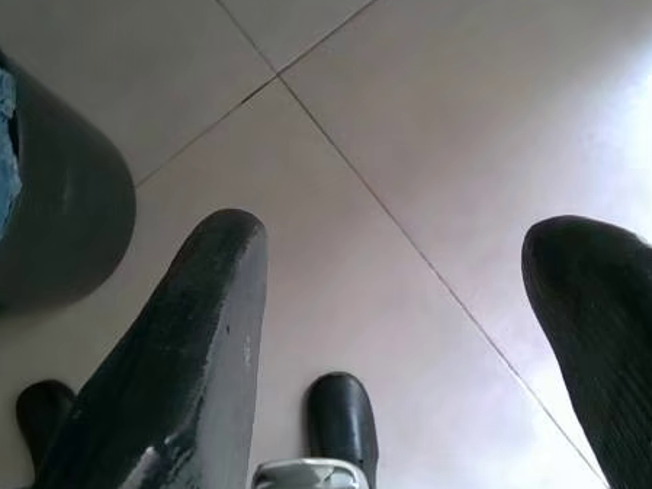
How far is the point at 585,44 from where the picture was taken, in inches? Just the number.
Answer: 25.0
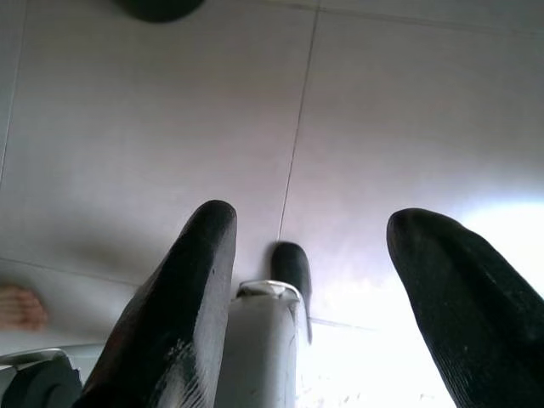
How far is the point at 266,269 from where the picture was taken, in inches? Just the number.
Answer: 25.8
